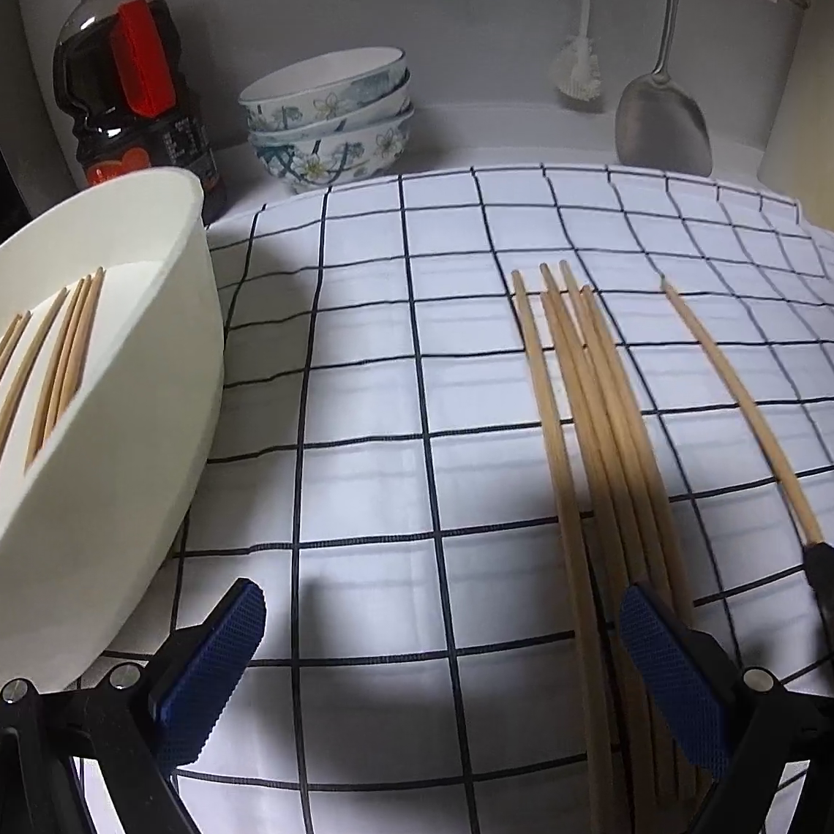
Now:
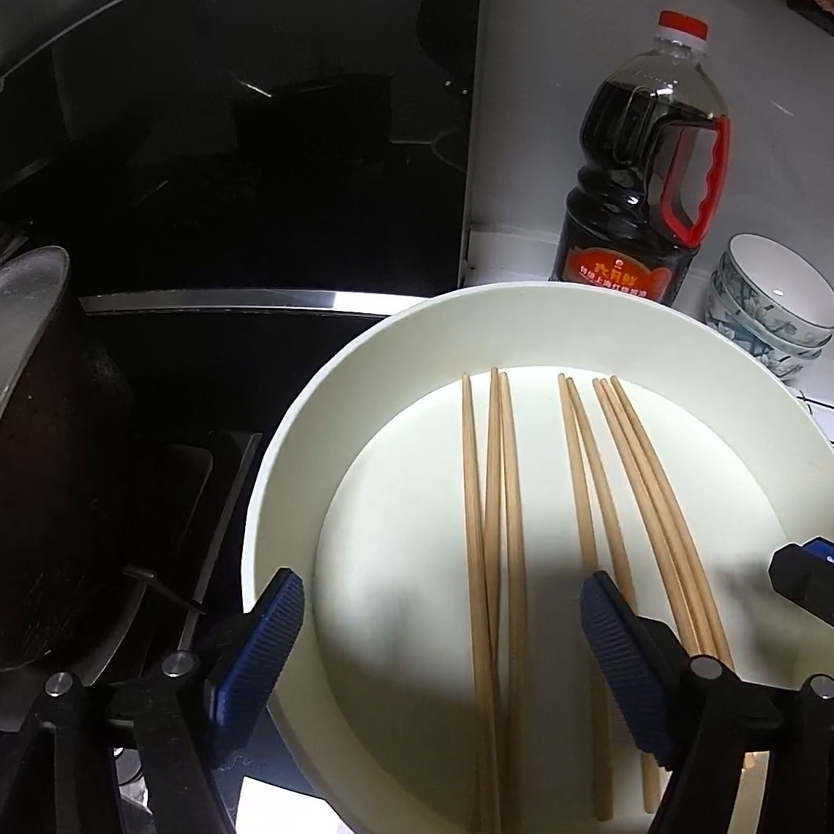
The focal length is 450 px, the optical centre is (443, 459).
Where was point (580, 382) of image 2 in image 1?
[73, 290]
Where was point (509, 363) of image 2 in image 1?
[29, 304]
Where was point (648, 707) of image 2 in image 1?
on the gripper
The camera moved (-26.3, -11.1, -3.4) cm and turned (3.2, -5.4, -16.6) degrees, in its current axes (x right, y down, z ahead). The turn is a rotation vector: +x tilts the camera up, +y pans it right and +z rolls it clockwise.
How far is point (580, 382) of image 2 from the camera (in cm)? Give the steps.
In image 1: (73, 290)
Lens distortion: too large to triangulate
Estimated depth: about 26.3 cm
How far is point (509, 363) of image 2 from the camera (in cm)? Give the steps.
In image 1: (29, 304)
Lens distortion: too large to triangulate
Estimated depth: about 26.1 cm
